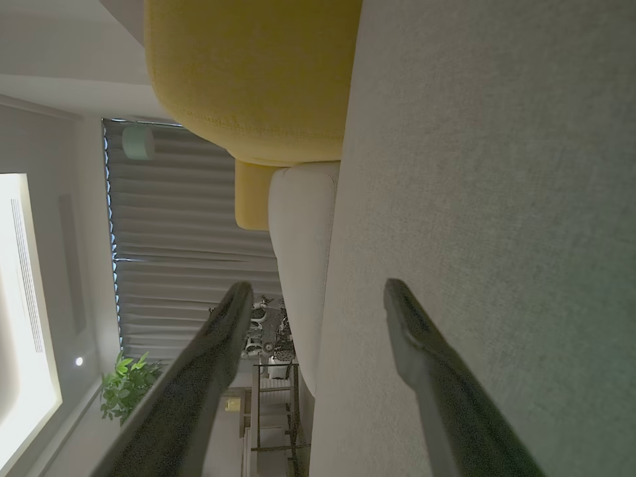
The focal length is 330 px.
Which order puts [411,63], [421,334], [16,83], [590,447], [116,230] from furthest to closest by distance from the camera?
[116,230]
[16,83]
[411,63]
[590,447]
[421,334]

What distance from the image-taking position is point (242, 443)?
2.99 m

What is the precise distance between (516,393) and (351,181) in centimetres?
26.3

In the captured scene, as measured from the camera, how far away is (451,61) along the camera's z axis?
7.39 inches

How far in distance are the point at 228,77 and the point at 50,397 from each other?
3.96 m

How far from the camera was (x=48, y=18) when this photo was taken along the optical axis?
1554 millimetres

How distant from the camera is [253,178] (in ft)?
9.33

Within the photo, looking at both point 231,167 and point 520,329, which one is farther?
point 231,167

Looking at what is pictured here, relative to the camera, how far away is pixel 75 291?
3.36m

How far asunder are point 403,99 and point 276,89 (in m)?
0.34

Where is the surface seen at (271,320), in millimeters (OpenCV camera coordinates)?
(-518, 918, 3556)

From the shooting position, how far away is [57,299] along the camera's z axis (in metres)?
3.06

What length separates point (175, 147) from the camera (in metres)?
3.53

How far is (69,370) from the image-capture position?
321.6 cm

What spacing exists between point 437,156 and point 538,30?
0.236ft

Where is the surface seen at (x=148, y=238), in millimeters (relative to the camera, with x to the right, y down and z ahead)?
(-1912, 6, 3665)

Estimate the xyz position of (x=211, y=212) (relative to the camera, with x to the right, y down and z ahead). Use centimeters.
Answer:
(-121.1, -29.1, 371.7)

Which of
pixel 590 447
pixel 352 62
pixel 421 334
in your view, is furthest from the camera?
pixel 352 62

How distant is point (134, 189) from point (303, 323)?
3.48 m

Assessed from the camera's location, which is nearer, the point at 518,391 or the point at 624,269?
the point at 624,269

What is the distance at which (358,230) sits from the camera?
309mm

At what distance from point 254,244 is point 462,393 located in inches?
152.88

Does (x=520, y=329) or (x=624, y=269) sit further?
(x=520, y=329)
